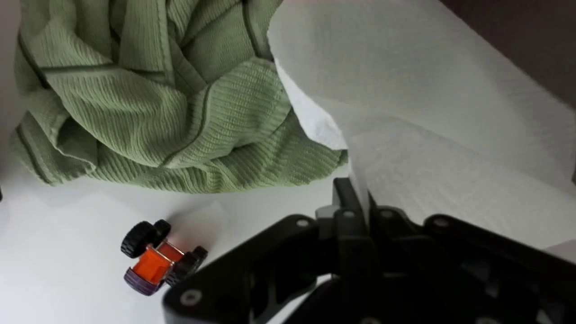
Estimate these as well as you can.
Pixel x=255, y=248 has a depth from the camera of 0.11 m.
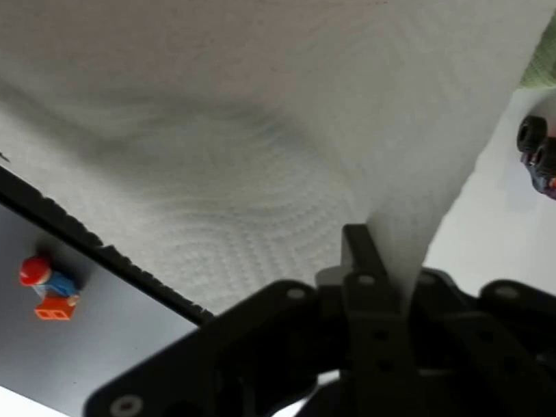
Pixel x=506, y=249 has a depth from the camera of 0.48 m.
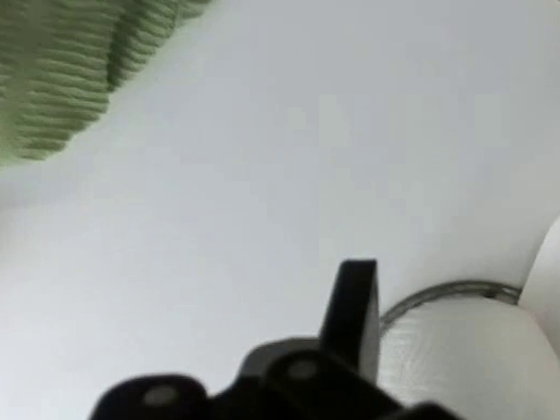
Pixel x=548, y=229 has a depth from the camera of 0.40 m.
